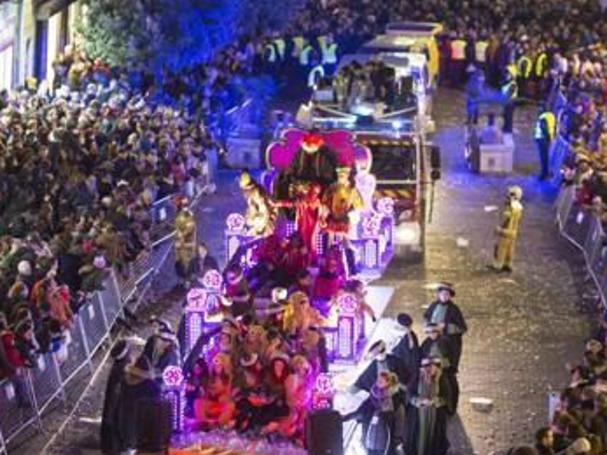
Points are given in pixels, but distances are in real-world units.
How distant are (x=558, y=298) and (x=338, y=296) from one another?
7181 millimetres

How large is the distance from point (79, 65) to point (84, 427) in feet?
71.6

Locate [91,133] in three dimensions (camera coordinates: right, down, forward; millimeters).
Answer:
(-3375, -1492, 37418)

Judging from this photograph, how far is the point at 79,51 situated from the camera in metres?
48.3

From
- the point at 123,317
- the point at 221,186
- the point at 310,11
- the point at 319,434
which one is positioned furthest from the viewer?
the point at 310,11

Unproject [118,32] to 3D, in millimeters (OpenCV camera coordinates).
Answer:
(-3741, -3938, 47351)

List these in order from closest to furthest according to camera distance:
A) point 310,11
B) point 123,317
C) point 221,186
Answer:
point 123,317, point 221,186, point 310,11

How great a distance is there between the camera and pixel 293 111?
51123 mm

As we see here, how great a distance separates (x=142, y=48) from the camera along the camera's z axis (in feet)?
156

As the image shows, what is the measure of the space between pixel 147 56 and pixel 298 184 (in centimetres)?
1911

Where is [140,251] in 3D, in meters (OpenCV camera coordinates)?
(-2.20, 0.32, 31.78)

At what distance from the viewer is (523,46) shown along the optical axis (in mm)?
55989

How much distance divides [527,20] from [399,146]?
26.8 m

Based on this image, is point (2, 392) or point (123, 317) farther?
point (123, 317)

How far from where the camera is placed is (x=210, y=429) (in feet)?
75.9

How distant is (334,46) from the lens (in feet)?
181

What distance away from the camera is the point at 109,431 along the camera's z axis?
2391 centimetres

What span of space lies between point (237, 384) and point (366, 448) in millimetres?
1423

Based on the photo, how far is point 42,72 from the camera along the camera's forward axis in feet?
164

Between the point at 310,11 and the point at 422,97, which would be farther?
the point at 310,11

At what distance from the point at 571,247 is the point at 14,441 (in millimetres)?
14319

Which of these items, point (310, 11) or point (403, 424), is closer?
point (403, 424)

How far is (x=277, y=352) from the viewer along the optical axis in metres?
23.3
